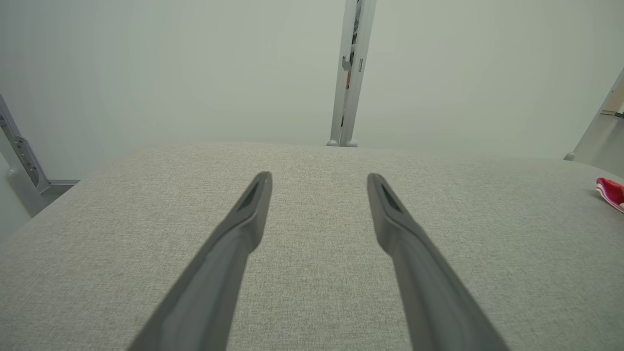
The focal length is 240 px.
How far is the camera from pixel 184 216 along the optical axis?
27.1 cm

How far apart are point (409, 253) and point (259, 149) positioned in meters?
0.391

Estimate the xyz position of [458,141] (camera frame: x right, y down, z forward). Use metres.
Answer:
(0.534, -0.091, 0.857)

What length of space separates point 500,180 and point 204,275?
1.582ft

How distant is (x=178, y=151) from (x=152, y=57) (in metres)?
0.420

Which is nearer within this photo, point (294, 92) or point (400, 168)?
point (400, 168)

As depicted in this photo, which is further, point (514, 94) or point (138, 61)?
point (514, 94)

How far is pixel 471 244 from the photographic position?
0.850ft

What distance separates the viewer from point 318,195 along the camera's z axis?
0.317 metres

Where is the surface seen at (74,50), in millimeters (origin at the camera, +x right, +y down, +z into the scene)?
(-664, -321, 615)

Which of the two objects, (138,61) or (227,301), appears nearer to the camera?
(227,301)

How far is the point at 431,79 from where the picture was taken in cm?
73.5

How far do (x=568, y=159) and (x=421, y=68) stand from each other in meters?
0.808

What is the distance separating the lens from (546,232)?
284mm

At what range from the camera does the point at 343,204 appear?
0.304 metres

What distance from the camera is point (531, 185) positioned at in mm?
384

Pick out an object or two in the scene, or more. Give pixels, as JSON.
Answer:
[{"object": "garment", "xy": [612, 192]}]

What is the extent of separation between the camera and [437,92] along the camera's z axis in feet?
2.485
